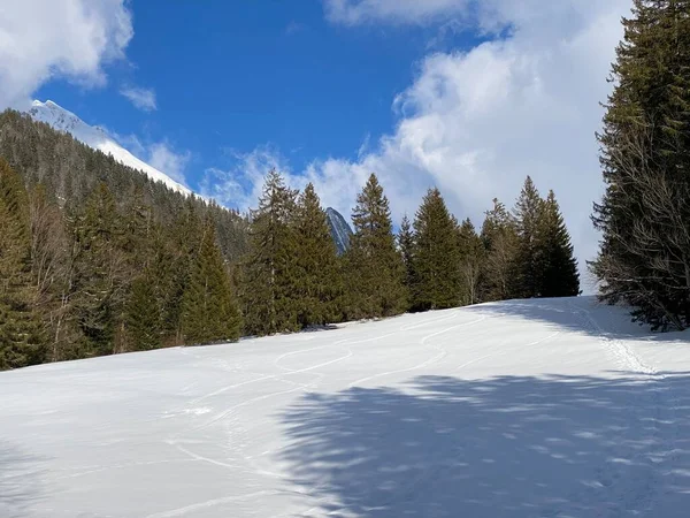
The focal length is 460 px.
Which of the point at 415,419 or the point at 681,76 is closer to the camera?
the point at 415,419

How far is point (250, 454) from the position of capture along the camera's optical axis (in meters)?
8.64

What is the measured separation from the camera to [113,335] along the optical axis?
4019 centimetres

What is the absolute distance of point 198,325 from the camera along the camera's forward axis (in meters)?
34.2

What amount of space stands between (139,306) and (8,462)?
34.3 meters

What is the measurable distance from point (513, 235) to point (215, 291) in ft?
125

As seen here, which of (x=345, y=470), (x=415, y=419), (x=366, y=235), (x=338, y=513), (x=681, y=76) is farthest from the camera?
(x=366, y=235)

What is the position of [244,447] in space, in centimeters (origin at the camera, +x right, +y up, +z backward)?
(-198, -370, -909)

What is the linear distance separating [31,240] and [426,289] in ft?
114

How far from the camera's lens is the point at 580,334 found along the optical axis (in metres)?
21.6

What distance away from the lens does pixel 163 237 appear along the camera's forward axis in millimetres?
48531

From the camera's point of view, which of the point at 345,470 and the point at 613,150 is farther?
the point at 613,150

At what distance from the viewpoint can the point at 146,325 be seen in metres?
39.9

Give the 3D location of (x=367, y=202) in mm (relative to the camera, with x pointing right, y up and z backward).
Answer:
(2161, 5486, -44531)

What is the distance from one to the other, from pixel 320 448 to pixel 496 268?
53.5 meters

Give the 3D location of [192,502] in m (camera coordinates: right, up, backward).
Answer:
(-1.92, -3.07, -5.84)

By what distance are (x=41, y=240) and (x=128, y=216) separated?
51.8ft

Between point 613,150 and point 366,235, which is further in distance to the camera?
point 366,235

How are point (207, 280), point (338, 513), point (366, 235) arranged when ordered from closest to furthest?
point (338, 513), point (207, 280), point (366, 235)

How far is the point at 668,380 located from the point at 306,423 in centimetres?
864

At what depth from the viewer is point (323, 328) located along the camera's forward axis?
39.5m

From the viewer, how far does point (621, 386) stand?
1102cm

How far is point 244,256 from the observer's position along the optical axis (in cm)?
3844
